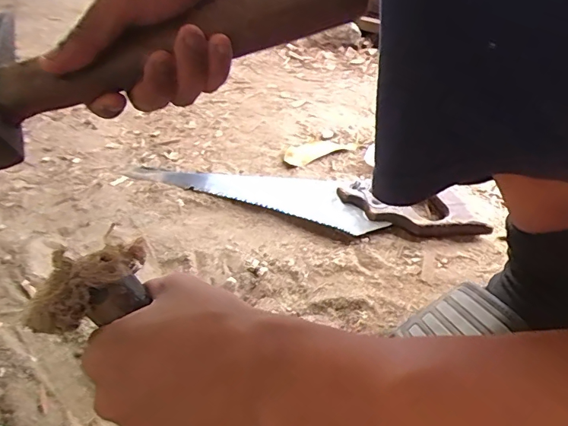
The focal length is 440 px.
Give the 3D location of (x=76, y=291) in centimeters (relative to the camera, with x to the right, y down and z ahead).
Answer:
(-10.0, 3.8, 21.1)

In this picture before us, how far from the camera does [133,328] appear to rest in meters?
0.208

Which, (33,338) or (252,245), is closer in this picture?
(33,338)

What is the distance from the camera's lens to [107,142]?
707mm

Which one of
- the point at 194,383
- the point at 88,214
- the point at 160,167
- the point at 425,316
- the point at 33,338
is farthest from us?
the point at 160,167

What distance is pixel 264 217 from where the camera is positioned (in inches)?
21.69

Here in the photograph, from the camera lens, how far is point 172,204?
58.0cm

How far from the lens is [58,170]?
63.9 centimetres

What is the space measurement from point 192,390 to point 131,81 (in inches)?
6.68

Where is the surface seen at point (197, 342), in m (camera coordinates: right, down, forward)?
(-0.039, 0.059, 0.198)

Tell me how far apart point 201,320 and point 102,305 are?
55 mm

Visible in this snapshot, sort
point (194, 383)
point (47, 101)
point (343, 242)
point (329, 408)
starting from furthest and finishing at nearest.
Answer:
point (343, 242) → point (47, 101) → point (194, 383) → point (329, 408)

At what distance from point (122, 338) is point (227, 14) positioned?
0.585ft

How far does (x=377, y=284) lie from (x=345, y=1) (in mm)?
285

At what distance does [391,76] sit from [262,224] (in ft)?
1.099

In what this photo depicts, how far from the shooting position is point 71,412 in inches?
14.45

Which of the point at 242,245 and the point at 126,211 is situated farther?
the point at 126,211

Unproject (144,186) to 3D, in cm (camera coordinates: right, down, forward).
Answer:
(-19.3, -3.6, 61.0)

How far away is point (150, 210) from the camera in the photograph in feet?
1.871

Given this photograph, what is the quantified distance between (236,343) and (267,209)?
0.365 meters

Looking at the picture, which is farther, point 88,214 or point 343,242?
point 88,214

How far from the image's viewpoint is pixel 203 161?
2.177ft

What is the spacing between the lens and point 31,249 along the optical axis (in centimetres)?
50.2
